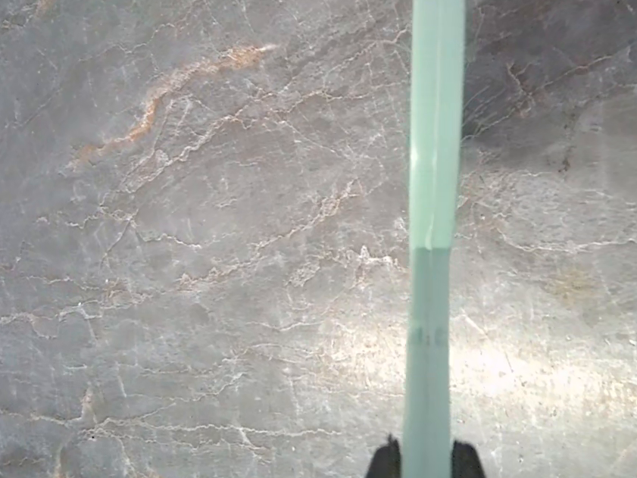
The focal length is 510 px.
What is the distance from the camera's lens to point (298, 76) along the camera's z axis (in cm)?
27.0

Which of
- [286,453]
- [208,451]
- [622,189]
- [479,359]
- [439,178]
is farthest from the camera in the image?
[208,451]

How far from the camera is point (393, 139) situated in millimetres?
246

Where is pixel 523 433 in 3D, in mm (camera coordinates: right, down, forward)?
(98, 86, 236)

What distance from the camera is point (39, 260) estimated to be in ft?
1.36

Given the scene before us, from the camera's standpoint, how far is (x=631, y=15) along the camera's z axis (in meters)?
0.18

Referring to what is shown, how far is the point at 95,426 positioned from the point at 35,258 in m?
0.12

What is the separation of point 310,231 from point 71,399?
9.61 inches

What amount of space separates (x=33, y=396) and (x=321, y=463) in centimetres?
25.3

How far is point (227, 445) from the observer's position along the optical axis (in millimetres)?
344

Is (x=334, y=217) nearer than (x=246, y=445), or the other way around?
(x=334, y=217)

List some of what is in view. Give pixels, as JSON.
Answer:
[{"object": "pale green brush", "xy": [436, 63]}]

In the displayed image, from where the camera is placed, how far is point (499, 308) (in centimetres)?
23.1

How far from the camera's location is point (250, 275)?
31.1 cm

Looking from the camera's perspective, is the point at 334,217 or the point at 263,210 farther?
the point at 263,210

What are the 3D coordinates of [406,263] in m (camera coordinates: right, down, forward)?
(0.046, 0.011, 0.253)

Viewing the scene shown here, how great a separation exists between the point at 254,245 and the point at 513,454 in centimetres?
17.1

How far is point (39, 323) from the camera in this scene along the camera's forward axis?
428 millimetres
